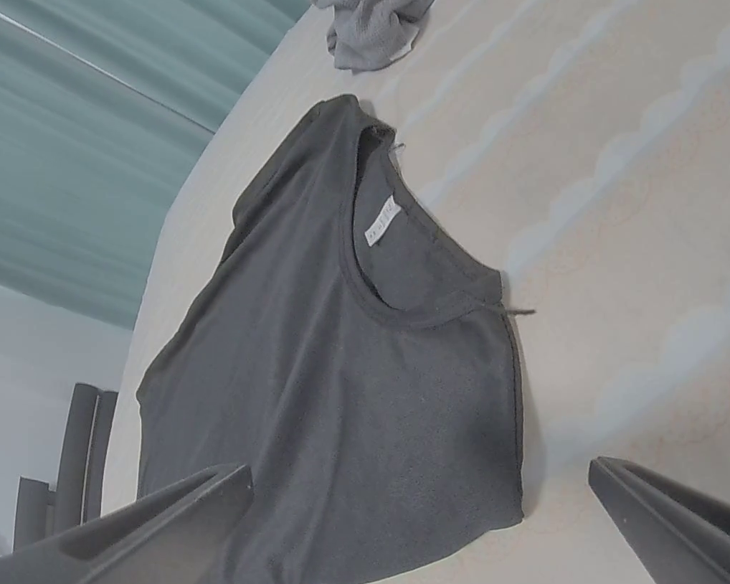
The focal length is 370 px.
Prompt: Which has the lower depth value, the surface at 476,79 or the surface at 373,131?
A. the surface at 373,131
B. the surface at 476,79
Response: B. the surface at 476,79

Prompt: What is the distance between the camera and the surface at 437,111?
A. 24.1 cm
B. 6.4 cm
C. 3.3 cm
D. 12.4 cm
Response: A. 24.1 cm

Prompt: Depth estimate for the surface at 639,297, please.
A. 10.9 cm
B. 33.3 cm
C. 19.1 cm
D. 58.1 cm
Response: A. 10.9 cm

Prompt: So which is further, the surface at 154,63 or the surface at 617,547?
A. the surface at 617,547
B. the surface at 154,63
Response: B. the surface at 154,63

